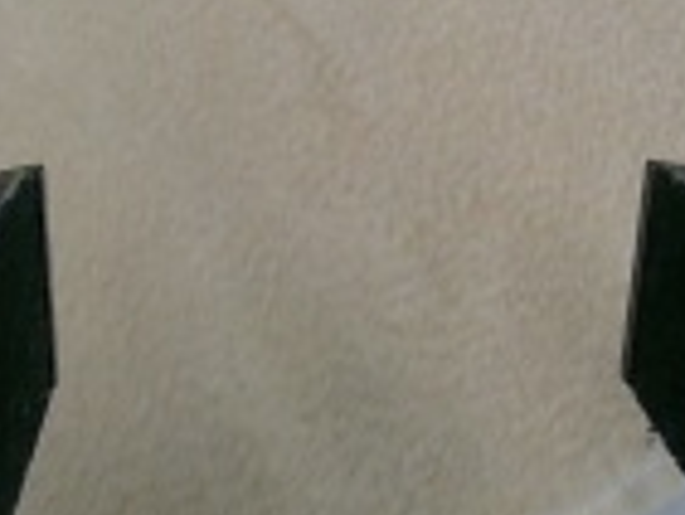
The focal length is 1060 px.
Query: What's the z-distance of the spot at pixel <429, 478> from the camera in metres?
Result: approximately 0.161 m
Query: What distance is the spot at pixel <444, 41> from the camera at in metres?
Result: approximately 0.197 m
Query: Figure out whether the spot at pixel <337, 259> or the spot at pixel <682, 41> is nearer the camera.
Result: the spot at pixel <337, 259>
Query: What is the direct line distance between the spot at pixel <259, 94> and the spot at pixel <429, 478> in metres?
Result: approximately 0.072 m
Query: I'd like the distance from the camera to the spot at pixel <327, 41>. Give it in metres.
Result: approximately 0.193 m
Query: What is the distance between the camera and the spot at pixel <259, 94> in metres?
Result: approximately 0.186 m
